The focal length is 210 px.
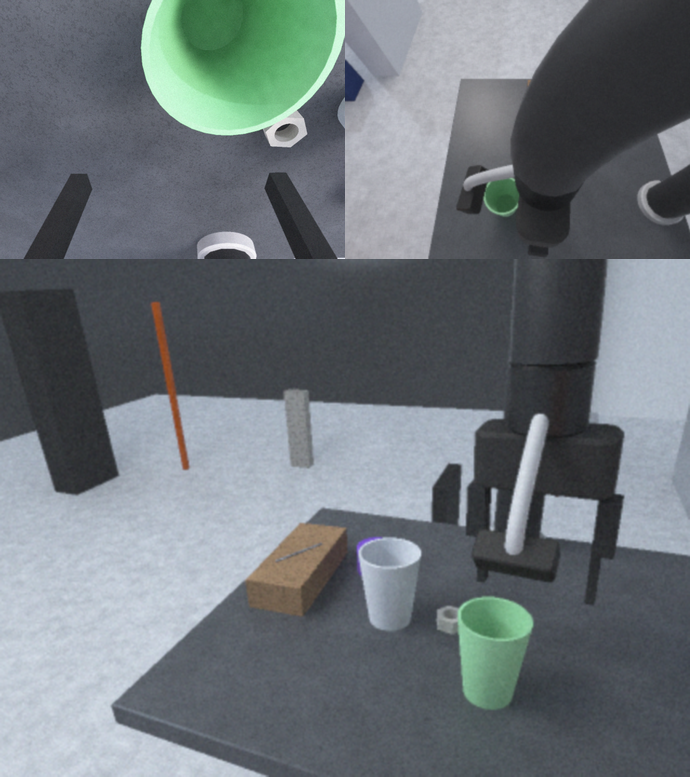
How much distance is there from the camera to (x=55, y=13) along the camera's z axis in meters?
0.158

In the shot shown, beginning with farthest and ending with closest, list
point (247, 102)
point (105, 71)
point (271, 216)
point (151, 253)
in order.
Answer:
1. point (151, 253)
2. point (271, 216)
3. point (105, 71)
4. point (247, 102)

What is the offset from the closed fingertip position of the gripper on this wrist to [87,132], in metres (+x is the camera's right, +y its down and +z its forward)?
(-0.092, -0.025, 0.100)

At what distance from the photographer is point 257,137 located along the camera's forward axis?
0.706 feet

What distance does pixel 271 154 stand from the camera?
0.747 feet

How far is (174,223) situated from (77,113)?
210 mm

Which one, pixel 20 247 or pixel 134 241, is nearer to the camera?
pixel 134 241

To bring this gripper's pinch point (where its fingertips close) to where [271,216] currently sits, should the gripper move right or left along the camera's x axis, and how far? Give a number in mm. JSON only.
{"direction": "right", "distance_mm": 134}

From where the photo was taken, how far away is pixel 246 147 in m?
0.224

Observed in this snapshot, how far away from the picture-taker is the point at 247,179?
0.252 meters

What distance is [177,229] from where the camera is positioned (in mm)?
322

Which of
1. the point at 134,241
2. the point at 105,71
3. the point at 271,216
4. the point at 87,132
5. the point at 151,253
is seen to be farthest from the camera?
the point at 151,253

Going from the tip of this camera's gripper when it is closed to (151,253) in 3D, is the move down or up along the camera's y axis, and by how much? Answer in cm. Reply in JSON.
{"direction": "down", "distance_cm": 18.9}

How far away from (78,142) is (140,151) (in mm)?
67

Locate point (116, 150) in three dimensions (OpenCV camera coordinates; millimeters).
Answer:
(-62, 24, 235)

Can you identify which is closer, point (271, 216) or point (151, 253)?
point (271, 216)

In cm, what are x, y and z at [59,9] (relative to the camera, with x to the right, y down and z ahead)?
(-8.4, -8.8, 15.6)

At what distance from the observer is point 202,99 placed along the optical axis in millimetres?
112

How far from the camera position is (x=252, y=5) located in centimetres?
13.0

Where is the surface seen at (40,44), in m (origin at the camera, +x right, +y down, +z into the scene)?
(-0.107, -0.068, 0.172)

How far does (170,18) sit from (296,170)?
0.218m

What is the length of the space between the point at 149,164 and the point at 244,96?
0.158m

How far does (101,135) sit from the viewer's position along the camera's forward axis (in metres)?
0.224

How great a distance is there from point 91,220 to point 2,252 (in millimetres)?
229

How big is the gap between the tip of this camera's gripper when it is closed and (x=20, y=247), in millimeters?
419

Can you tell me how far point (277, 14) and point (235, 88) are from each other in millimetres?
40
